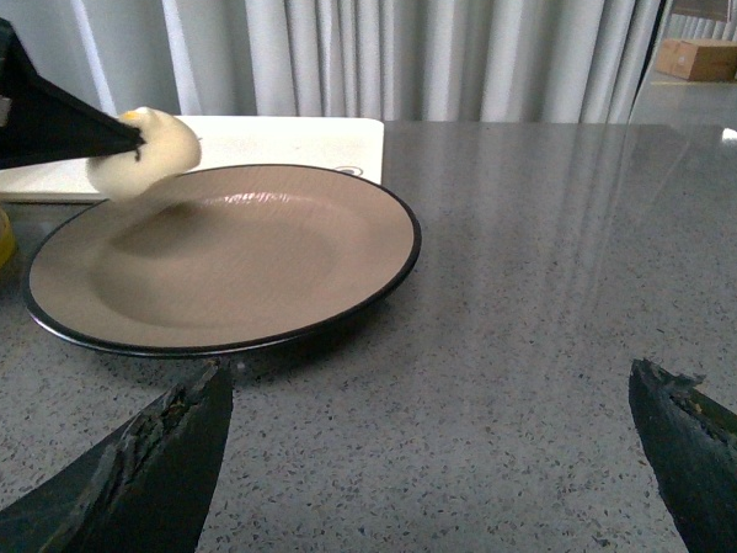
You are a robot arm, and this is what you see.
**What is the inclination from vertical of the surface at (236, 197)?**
42°

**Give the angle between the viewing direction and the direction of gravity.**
58°

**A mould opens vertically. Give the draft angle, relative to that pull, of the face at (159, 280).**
76°

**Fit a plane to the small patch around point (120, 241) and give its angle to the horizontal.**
35°

